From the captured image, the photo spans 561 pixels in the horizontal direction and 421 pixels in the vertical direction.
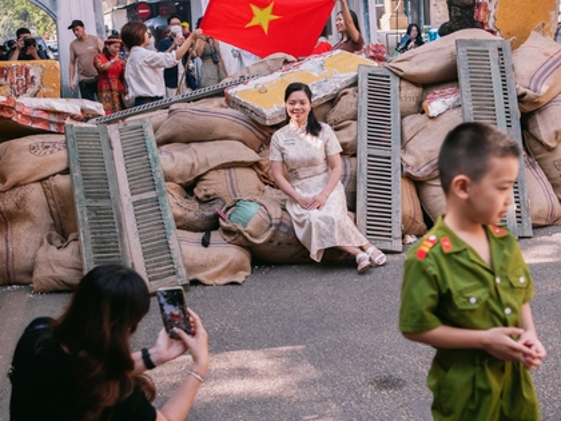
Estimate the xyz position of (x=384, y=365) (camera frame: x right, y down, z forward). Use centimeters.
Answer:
(53, 79, 407)

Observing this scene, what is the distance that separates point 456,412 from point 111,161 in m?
4.53

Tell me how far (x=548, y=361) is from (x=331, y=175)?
2409 mm

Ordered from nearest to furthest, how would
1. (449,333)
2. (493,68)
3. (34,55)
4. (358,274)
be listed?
(449,333) < (358,274) < (493,68) < (34,55)

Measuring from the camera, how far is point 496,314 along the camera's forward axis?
2.20 meters

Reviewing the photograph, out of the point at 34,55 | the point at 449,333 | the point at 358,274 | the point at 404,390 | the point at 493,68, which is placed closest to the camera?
the point at 449,333

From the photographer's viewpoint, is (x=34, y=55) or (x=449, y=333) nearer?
(x=449, y=333)

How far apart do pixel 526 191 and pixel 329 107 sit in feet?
6.02

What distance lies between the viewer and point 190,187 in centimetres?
651

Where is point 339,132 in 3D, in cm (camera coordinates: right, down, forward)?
(50, -65, 670)

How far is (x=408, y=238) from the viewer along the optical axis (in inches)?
250

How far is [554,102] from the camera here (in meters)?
6.63

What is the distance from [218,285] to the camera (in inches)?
223

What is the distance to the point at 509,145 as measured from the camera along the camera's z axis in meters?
2.19

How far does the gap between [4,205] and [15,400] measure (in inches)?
162

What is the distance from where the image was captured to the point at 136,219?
593 cm

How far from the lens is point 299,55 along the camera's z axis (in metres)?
8.11

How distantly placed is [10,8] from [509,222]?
58.8 metres

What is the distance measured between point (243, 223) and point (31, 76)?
4.61m

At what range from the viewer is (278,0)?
7581 mm

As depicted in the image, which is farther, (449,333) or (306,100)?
(306,100)

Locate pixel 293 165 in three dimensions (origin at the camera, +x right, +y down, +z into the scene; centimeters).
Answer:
(9, -34, 595)

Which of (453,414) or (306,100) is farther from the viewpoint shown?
(306,100)
